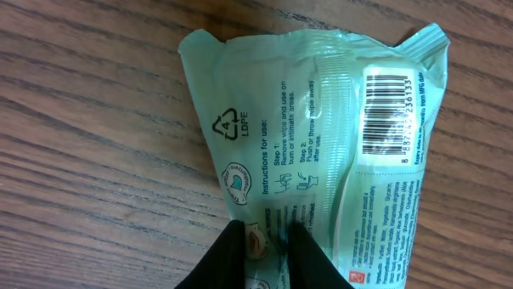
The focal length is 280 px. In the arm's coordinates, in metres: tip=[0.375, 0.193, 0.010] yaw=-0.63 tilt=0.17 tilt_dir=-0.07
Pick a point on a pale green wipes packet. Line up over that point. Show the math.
Pale green wipes packet: at (310, 96)
Where the gripper would land: (268, 236)
Offset right in the picture ≈ 0.012 m
Offset up in the picture ≈ 0.047 m
Picture right, in the arm's axes = (cos(yaw), sin(yaw)) = (cos(-0.63), sin(-0.63)) = (0.808, -0.589)
Picture up, in the arm's axes = (-sin(yaw), cos(yaw)) = (0.589, 0.808)
Move = offset right × picture right + offset up × picture up = 0.012 × (0.808, -0.589) + 0.047 × (0.589, 0.808) = (0.037, 0.031) m
Target = tip + move = (0.375, 0.193) + (0.037, 0.031) = (0.412, 0.224) m
Distance to move = √(0.037² + 0.031²) = 0.048 m
Lined up before the move (within 0.02 m)? 0.048 ≥ 0.02, so no
